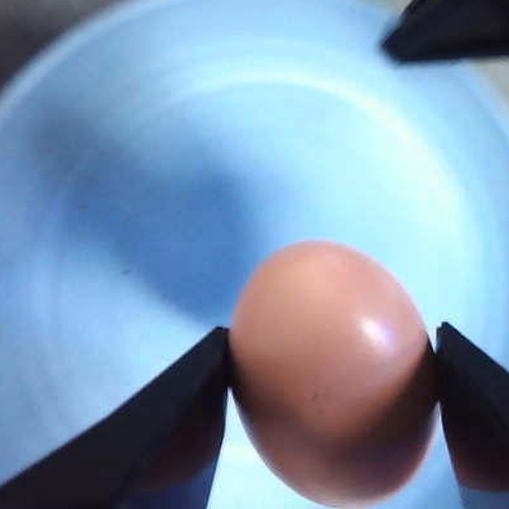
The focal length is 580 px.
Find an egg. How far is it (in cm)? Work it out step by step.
Location: (334, 379)
Opposite edges: (233, 381), (433, 366)
Apparent size = √((433 − 233)² + (381 − 366)²) = 201 px
Real size ≈ 3.7 cm
Distance = focal length × real size / apparent size = 580 × 3.7 / 201 = 10.7 cm
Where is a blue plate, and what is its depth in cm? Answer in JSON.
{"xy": [226, 120], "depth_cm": 21.4}
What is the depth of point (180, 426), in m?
0.086
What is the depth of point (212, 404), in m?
0.100
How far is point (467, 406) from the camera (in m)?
0.096
